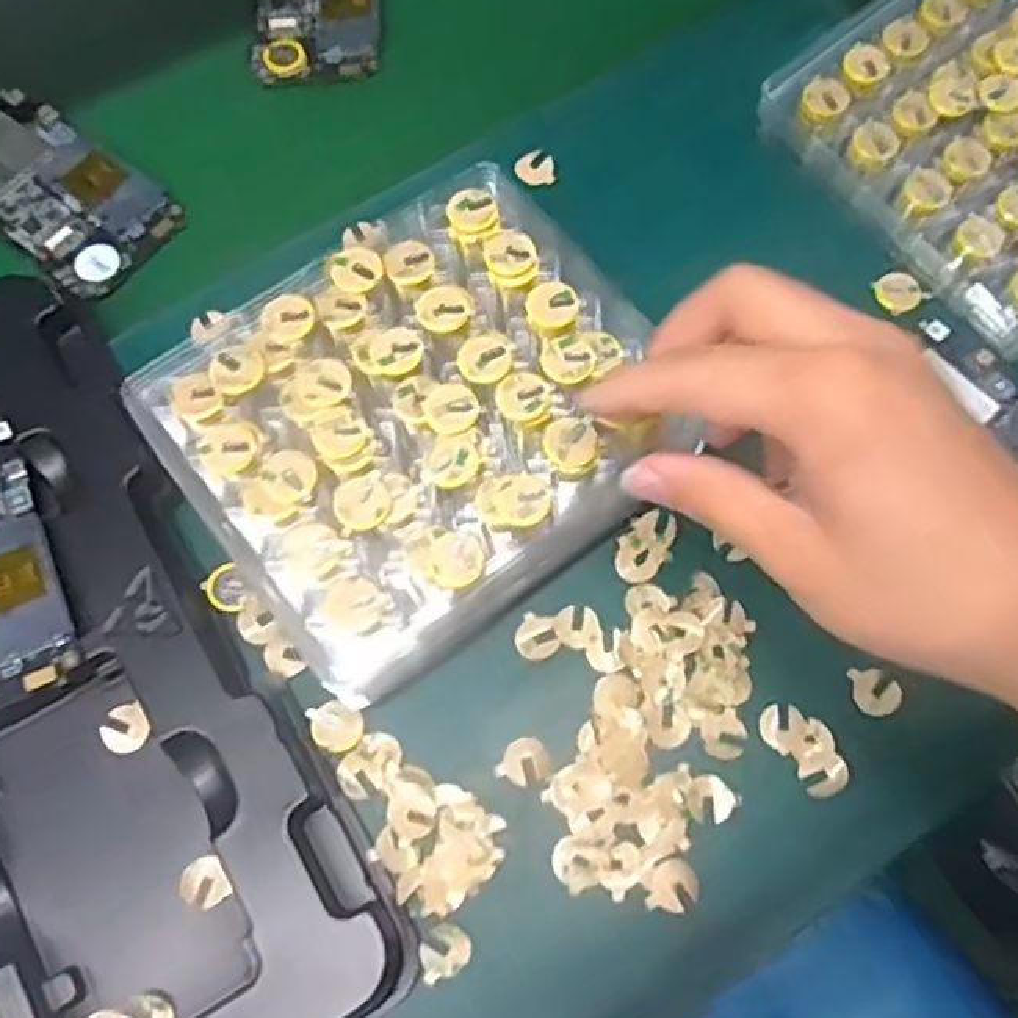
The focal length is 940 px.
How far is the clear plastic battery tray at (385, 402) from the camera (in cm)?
36.1
